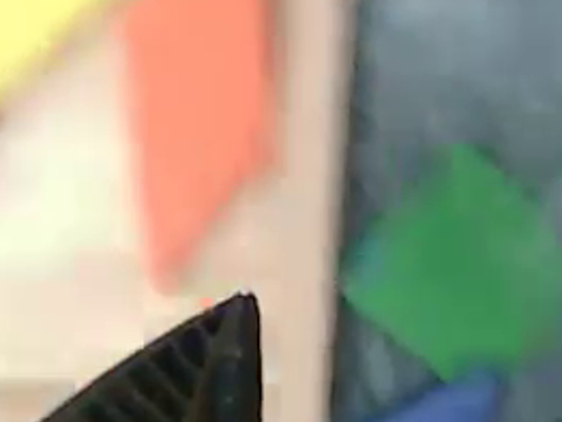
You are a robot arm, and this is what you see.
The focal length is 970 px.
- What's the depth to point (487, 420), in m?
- 0.183 m
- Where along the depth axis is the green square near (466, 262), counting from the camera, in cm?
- 17.8 cm
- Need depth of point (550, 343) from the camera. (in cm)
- 18.6 cm
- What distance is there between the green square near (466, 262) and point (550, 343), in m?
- 0.025 m
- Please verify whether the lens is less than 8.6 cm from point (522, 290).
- no
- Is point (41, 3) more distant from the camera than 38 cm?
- no
